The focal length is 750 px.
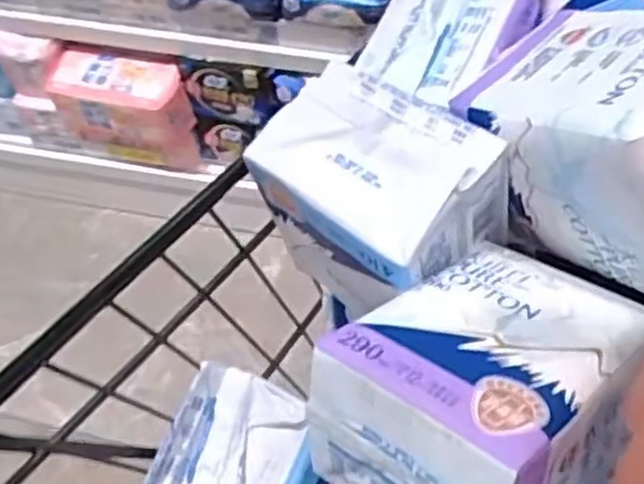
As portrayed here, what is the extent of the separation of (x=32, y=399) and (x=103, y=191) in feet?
1.302

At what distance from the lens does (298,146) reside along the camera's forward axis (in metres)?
0.331

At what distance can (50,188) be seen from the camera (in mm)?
1394

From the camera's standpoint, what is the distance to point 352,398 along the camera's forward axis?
11.09 inches

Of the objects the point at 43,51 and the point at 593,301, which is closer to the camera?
the point at 593,301

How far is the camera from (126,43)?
3.637 ft

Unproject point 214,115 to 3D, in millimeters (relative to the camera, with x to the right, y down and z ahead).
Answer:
(-166, -195, 1156)

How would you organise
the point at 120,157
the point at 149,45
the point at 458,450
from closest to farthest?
1. the point at 458,450
2. the point at 149,45
3. the point at 120,157

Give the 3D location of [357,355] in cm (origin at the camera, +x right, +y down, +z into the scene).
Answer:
(1.3, 4.2, 28.0)

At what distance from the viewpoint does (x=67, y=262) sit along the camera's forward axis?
58.49 inches

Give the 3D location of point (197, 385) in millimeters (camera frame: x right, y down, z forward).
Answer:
(-62, 71, 371)

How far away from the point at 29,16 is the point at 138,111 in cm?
21.7

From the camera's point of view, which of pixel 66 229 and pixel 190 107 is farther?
pixel 66 229

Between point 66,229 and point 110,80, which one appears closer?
point 110,80

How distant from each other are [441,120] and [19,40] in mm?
988

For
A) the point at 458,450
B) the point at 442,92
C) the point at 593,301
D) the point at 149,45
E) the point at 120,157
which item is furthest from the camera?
the point at 120,157

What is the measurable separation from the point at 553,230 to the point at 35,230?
1.302 meters

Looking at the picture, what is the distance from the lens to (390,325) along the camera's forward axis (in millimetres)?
292

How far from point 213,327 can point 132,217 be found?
11.88 inches

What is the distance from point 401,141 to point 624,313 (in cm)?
11.5

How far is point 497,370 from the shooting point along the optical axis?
267mm

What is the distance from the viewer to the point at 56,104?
1.151 m

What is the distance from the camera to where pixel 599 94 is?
27.2 cm
